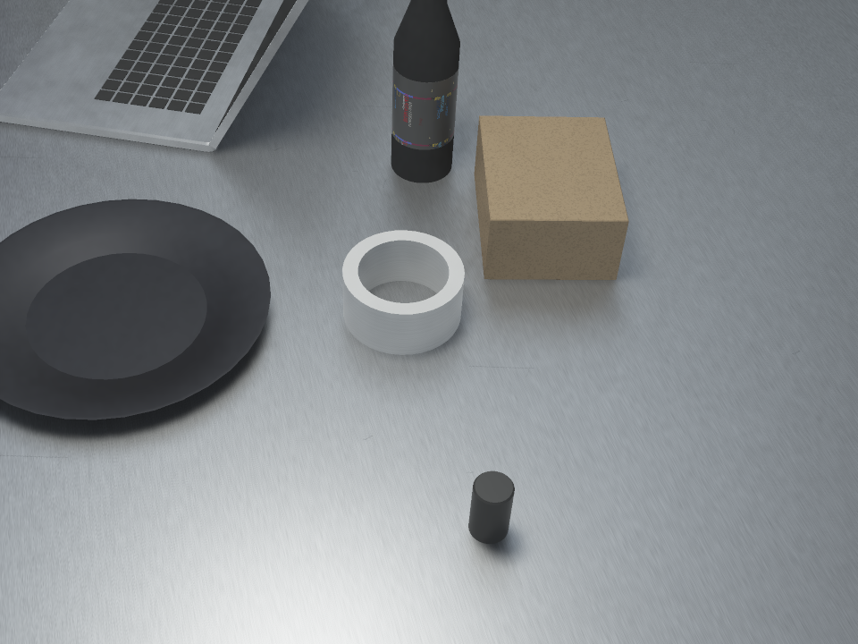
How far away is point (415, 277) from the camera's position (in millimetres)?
1011

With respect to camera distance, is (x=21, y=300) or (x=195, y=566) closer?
(x=195, y=566)

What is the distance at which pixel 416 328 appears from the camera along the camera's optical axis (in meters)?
0.934

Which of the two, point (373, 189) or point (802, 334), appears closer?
point (802, 334)

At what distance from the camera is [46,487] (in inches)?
33.40

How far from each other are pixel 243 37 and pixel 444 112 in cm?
31.4

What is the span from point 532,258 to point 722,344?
178 millimetres

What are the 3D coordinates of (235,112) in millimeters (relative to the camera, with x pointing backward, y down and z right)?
(-1088, -198, -183)

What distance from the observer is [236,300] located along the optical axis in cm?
97.4

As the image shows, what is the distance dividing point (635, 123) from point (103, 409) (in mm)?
622

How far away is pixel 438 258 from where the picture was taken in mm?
978

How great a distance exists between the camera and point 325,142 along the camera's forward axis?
115.0 cm

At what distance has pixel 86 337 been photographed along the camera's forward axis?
948 millimetres

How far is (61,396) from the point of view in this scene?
892 millimetres

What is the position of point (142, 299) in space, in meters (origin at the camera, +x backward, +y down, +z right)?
(-0.982, -0.019, -0.244)

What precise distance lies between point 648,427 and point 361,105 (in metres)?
0.486

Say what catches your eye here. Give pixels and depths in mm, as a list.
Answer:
- box (548, 199): 993 mm
- plate (124, 308): 973 mm
